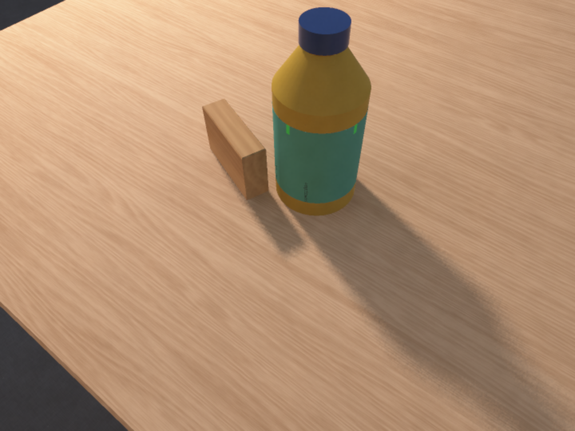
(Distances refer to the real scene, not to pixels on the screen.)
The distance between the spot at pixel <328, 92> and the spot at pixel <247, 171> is 94 mm.
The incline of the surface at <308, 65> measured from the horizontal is 55 degrees.
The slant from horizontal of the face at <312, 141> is 90 degrees.
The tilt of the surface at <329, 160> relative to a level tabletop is 90 degrees.
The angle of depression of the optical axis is 52 degrees.
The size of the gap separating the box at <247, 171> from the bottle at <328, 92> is 6 mm.
